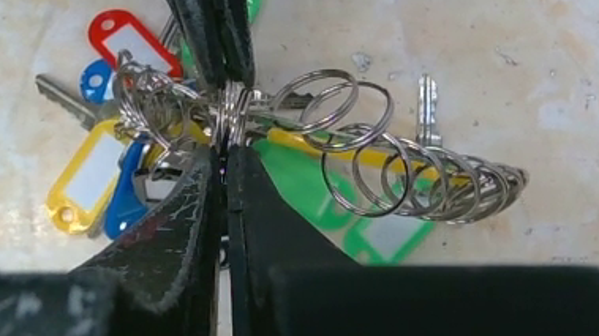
[request] How far the fingers are from the red-tagged key at (114, 30)?
[reply] 13.0 cm in a straight line.
[request] Please say distance from gripper finger tip until the yellow tag at (79, 196).
[reply] The yellow tag at (79, 196) is 11.2 cm away.
